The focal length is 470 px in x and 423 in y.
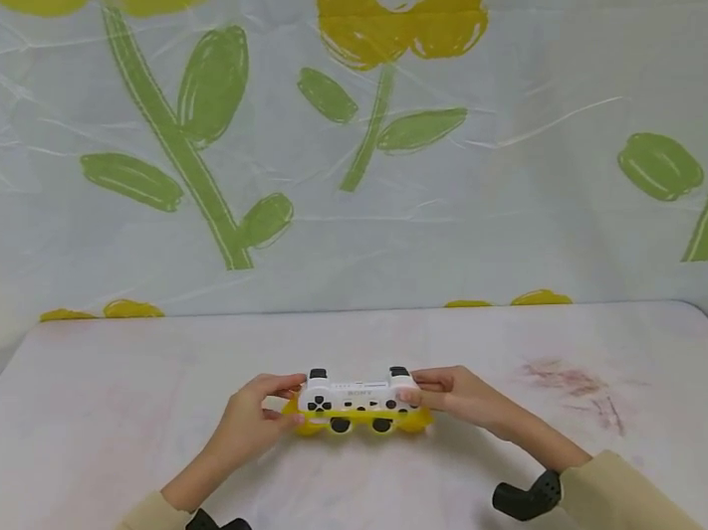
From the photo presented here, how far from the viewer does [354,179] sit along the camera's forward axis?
548mm

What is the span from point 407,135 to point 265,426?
1.194 feet

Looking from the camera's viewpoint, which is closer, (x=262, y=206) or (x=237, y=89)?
(x=237, y=89)

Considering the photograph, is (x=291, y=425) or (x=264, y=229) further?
(x=264, y=229)

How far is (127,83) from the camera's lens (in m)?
0.46

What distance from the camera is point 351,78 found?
1.534 feet

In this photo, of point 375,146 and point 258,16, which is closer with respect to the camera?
point 258,16

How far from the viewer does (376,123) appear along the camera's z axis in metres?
0.50

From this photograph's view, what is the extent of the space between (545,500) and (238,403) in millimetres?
292

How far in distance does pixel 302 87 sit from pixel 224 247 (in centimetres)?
25.4

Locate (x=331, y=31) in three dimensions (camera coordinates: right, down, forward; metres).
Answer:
(-0.022, -0.241, 0.439)

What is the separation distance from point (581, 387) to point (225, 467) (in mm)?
448

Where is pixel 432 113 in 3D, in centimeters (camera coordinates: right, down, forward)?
(8.0, -17.3, 49.9)

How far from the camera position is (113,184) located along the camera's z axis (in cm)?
53.9

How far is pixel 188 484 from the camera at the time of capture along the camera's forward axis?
15.16 inches

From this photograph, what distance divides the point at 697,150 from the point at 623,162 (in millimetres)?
73

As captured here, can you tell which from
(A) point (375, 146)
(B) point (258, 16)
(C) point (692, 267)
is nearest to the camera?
(B) point (258, 16)

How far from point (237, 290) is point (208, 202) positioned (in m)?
0.17

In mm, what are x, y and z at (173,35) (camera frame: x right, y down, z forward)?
(-178, -247, 442)

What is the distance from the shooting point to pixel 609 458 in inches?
16.08

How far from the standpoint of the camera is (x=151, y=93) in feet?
1.57

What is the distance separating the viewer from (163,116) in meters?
0.49

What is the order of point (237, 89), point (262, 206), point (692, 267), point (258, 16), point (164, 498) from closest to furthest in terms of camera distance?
point (164, 498) → point (258, 16) → point (237, 89) → point (262, 206) → point (692, 267)
